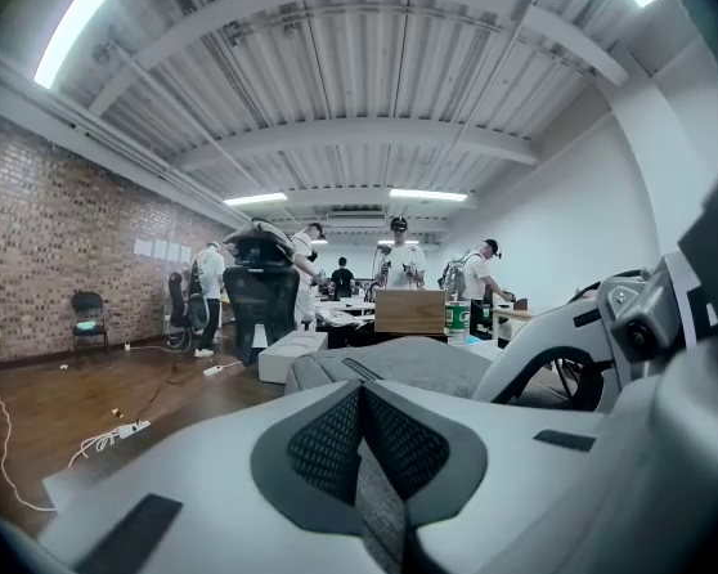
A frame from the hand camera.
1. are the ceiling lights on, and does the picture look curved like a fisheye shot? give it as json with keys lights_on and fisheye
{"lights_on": true, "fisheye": true}
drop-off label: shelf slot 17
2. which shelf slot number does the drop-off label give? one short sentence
the label gives shelf slot 17.
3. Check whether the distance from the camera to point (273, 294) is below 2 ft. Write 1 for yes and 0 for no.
0
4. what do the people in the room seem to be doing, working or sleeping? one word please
working
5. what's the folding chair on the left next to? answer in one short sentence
the folding chair is next to the brick wall.
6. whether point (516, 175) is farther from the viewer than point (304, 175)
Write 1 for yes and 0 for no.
0
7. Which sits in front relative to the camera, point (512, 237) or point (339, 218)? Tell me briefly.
Point (512, 237), it seems.
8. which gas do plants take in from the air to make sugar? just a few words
carbon dioxide
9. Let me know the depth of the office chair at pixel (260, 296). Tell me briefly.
3.8 ft, roughly.
